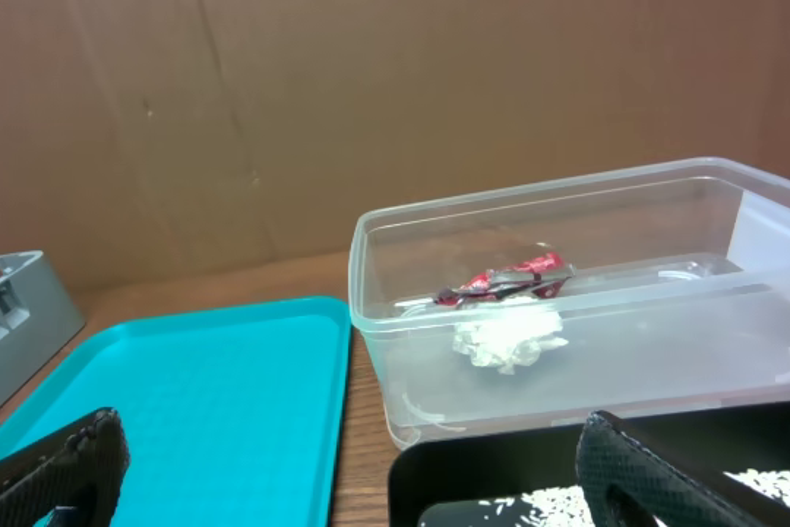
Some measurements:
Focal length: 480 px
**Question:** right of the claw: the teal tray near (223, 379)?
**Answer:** Nope.

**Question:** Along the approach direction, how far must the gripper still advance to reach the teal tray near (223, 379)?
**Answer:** ~276 mm.

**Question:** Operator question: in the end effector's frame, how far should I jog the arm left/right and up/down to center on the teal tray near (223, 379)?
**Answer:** Left by 117 mm, down by 207 mm.

